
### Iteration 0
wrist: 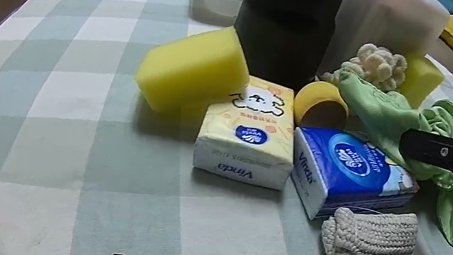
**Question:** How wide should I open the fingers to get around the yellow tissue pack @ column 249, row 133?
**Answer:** 49 millimetres


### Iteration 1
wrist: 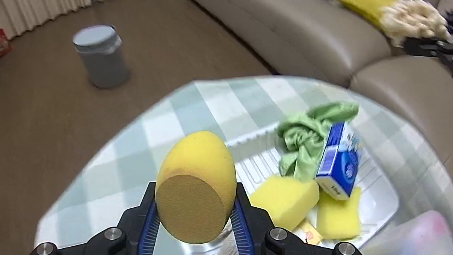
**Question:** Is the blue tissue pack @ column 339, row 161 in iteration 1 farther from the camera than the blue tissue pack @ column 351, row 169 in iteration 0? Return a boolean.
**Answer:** True

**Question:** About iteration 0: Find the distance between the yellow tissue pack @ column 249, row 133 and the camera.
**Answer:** 160 millimetres

